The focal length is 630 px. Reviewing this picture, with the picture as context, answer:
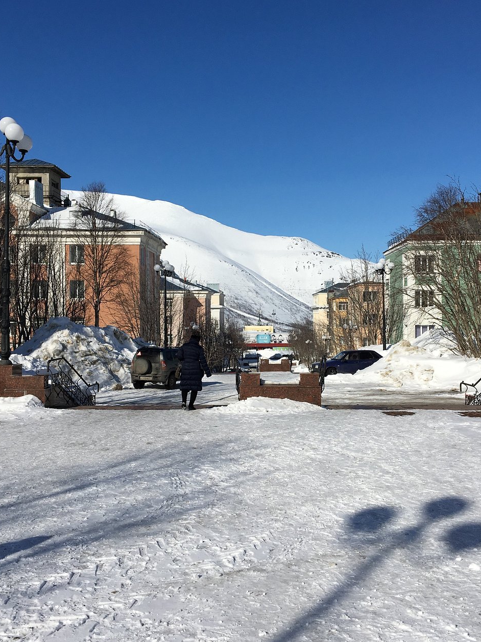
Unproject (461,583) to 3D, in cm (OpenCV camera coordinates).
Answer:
(153, 182, 434)

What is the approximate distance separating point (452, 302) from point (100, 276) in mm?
25982

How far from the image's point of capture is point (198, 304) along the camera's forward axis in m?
71.8

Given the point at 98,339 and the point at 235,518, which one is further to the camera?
the point at 98,339

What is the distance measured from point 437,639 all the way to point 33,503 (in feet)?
14.1

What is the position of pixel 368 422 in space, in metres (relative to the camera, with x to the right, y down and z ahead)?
(2.39, 1.89, 11.67)

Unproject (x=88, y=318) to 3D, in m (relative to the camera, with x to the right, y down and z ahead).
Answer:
(-12.54, -0.23, 52.15)

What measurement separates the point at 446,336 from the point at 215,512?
3151 cm

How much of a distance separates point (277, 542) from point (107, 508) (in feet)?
6.16

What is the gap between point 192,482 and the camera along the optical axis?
23.6 feet

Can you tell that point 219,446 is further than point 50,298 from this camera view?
No

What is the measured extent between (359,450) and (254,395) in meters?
5.37

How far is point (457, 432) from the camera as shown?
10543 mm

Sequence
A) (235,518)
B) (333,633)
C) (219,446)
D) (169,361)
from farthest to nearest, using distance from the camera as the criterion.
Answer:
(169,361) → (219,446) → (235,518) → (333,633)

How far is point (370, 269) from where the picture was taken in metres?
62.6

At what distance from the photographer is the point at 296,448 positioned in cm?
916

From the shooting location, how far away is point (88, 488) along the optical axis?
274 inches

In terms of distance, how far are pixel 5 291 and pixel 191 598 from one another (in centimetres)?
1251

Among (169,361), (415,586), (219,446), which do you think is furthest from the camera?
(169,361)

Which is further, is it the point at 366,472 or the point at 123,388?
the point at 123,388

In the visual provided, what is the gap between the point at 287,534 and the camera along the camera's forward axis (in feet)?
17.6

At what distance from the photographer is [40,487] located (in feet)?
22.9

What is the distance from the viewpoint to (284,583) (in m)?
4.33
